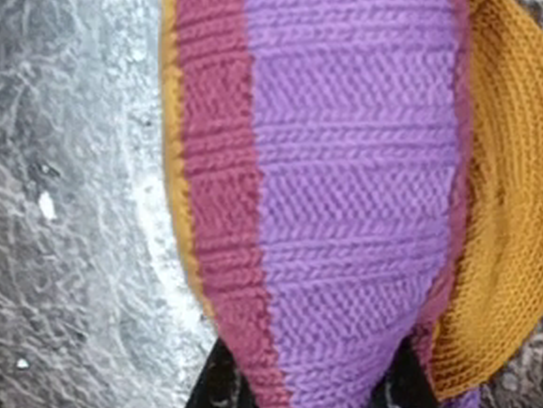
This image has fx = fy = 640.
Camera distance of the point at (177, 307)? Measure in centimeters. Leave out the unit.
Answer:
11.5
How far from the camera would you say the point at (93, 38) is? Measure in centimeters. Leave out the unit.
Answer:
10.9
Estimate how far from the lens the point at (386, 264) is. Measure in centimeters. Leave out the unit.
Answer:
7.1
